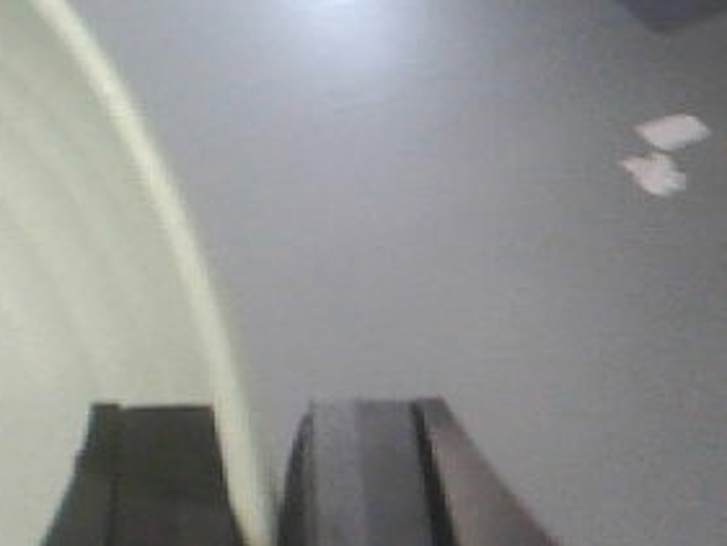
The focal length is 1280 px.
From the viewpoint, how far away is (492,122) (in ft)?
5.472

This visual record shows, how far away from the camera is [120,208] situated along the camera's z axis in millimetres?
151

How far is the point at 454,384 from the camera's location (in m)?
1.379

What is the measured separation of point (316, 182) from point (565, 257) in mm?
343

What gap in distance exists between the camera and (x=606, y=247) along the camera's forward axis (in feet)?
4.841

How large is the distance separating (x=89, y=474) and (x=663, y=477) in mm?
1202

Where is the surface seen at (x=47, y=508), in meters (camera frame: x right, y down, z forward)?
(-0.040, 0.029, 0.162)

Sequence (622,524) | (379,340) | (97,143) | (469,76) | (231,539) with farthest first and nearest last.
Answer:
(469,76), (379,340), (622,524), (97,143), (231,539)

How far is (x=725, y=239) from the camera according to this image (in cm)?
145.5

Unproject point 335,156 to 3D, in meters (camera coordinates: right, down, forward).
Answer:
(-0.039, -0.153, 1.669)

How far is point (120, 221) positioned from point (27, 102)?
24 mm

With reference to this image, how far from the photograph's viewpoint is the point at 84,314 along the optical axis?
0.164 metres

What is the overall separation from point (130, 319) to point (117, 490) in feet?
0.183

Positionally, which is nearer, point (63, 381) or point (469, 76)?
point (63, 381)

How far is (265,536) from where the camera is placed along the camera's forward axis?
10.1cm

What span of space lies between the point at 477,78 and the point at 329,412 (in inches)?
65.04

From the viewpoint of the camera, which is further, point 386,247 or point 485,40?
point 485,40

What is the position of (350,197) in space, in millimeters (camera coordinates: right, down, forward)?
(-18, -94, 1607)

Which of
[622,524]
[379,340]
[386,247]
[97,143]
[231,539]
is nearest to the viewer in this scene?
[231,539]

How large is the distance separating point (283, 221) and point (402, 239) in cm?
15.9

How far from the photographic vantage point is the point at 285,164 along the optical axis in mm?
1672

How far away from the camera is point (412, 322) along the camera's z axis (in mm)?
1442
